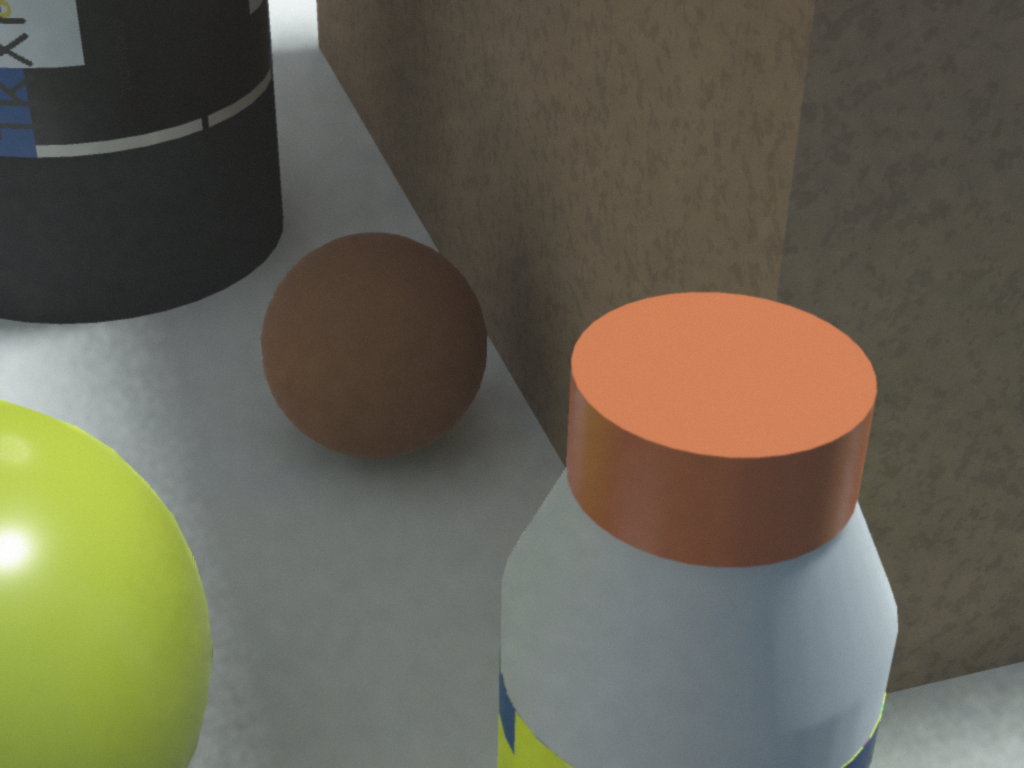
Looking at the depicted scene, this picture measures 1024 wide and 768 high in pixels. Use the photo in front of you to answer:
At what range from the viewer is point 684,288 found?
0.749ft

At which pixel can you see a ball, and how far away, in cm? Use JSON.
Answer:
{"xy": [374, 345], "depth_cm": 27.4}

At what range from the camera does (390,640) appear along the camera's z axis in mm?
259

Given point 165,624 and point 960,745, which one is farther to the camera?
point 960,745

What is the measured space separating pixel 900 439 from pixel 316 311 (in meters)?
0.108

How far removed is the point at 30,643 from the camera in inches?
6.96

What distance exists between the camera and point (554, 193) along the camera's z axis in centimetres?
28.0

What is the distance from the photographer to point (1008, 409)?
0.224 meters

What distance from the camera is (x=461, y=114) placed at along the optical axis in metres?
0.332

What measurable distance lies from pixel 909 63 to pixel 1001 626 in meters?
0.105

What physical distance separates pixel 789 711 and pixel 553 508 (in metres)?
0.032

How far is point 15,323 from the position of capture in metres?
0.340

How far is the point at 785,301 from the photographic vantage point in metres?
0.200

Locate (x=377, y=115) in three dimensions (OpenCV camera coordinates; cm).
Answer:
(-3.6, -7.1, 41.3)

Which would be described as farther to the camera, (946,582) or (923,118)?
(946,582)

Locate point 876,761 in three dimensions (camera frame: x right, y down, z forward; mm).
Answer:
(56, 58, 238)

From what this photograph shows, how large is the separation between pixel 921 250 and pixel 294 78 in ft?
0.954

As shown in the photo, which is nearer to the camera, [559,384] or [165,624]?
[165,624]
